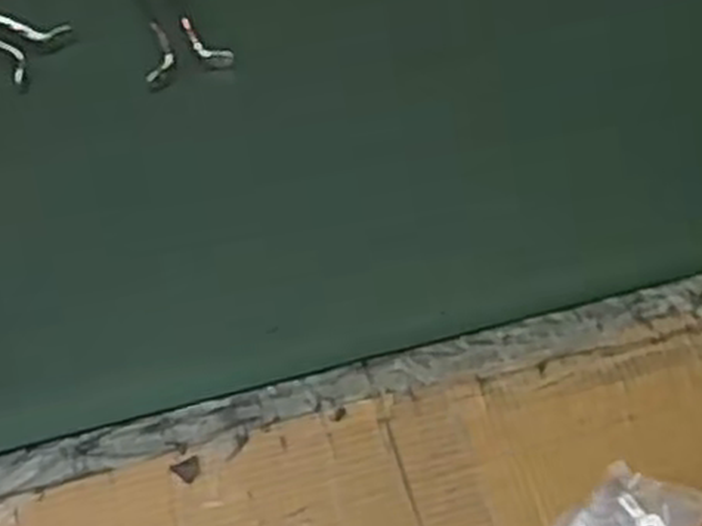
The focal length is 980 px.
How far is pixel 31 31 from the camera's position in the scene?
0.859 m

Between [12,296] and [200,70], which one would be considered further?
[200,70]

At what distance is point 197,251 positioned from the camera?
69.6 cm

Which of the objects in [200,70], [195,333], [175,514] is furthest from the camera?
[200,70]

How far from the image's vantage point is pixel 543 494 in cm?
62.3

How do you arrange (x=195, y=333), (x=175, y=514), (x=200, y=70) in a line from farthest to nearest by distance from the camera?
1. (x=200, y=70)
2. (x=195, y=333)
3. (x=175, y=514)

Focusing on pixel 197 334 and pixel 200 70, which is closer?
pixel 197 334

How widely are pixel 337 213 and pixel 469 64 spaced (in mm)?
142

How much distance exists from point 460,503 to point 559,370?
0.389 feet

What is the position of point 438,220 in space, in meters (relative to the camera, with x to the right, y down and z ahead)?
(0.064, -0.031, 0.725)

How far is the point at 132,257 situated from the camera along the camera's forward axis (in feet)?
2.226

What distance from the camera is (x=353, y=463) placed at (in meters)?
0.635

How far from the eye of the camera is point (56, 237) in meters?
0.655

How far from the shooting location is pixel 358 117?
722 mm

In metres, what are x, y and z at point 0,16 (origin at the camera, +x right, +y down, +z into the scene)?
(-0.306, -0.214, 0.871)

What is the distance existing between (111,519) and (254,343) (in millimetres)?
160

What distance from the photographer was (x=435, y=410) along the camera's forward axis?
2.147ft

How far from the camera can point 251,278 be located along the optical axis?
0.708m

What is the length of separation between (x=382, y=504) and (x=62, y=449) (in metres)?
0.216

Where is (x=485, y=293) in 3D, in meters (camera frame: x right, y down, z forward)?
(0.100, 0.023, 0.728)

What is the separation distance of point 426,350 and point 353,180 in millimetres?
137

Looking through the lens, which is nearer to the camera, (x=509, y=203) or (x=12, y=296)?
(x=12, y=296)

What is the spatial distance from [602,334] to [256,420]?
24.7 cm
